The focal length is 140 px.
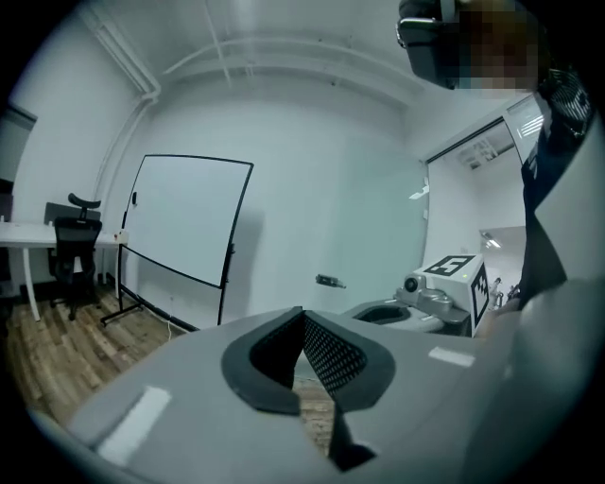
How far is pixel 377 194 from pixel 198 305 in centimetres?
207.2

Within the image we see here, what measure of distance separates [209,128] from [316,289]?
2236 mm

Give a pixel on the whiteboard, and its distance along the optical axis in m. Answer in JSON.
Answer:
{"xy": [184, 222], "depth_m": 0.889}

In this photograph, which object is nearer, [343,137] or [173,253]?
[173,253]

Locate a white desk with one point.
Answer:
[19, 236]

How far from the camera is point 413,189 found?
1.127 meters

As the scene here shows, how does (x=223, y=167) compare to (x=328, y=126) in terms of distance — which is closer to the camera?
(x=223, y=167)

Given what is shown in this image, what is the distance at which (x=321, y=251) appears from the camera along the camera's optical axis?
1.308 m

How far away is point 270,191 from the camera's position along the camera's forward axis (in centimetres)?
133.3

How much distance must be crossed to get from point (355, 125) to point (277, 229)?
159.4 centimetres

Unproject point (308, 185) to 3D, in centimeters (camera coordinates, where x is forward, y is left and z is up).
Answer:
(134.5, -6.2, 53.2)

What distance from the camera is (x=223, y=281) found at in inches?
35.05

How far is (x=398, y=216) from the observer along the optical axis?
44.19 inches

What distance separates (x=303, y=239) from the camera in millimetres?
1314

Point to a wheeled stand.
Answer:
(122,308)

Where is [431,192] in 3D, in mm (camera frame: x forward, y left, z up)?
(1073, -1261, 465)

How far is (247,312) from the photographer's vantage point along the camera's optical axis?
1266 mm

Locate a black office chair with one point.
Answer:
[74, 241]

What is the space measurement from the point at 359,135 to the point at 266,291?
201.4 centimetres

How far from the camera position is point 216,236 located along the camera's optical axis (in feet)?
2.961

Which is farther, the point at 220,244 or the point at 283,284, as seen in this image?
the point at 283,284
